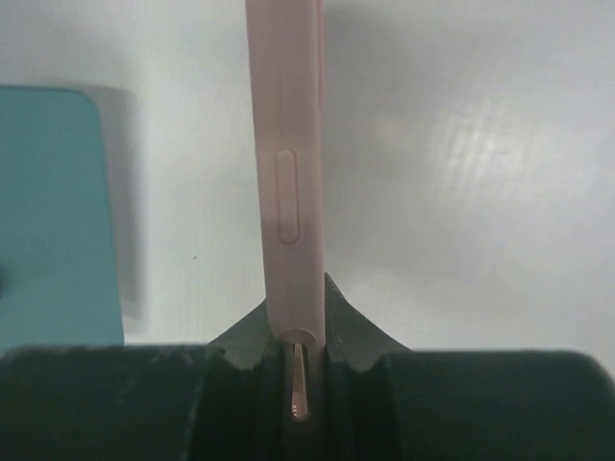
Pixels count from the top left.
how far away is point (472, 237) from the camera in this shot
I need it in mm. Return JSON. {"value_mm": 170}
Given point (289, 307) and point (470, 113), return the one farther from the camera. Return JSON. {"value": "point (470, 113)"}
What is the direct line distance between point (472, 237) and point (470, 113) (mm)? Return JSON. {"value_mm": 54}
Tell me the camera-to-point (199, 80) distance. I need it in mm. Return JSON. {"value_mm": 178}
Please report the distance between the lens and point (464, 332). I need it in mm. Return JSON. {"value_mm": 184}
